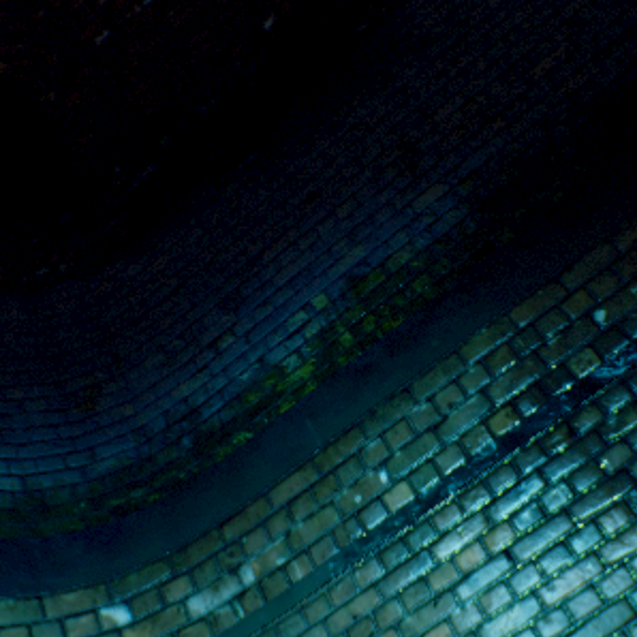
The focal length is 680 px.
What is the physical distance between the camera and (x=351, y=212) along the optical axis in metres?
3.62

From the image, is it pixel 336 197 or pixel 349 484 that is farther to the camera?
pixel 336 197

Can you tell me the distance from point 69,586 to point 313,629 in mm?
1121

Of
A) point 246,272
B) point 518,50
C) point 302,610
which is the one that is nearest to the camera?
point 302,610

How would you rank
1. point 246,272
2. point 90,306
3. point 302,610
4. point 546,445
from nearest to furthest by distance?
1. point 546,445
2. point 302,610
3. point 246,272
4. point 90,306

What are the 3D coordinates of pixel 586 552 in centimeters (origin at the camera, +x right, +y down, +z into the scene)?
(103, 89, 249)

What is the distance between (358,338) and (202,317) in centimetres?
100

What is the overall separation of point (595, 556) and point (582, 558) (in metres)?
0.05

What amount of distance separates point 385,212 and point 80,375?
1.94 metres

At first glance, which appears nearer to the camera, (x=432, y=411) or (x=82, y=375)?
(x=432, y=411)

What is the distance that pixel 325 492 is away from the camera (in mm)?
3140

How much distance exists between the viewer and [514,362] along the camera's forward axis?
2898 millimetres

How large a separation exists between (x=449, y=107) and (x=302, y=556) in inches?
92.3

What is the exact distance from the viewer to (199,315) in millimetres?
3903

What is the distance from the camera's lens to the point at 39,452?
361 centimetres

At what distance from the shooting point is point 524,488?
2.69m

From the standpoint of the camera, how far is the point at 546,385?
110 inches

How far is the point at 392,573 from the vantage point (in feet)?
9.35

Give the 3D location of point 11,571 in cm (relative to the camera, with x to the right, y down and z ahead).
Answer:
(-129, 109, 306)

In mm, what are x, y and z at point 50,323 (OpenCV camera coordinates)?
(-1541, 37, 4192)

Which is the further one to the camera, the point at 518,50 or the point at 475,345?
the point at 518,50

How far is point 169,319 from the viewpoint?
400 cm

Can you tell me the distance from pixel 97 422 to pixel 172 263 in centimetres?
99
